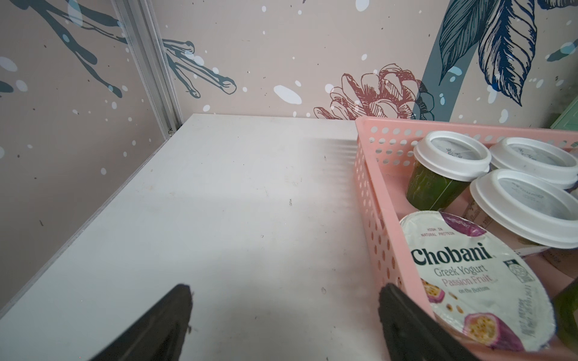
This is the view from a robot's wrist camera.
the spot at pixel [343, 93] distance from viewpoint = 442 mm
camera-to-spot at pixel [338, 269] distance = 206 mm
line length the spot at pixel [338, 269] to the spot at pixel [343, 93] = 358 mm
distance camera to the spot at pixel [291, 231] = 238 mm
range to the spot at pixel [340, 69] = 418 mm
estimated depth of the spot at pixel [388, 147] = 291 mm
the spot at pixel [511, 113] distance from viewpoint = 449 mm
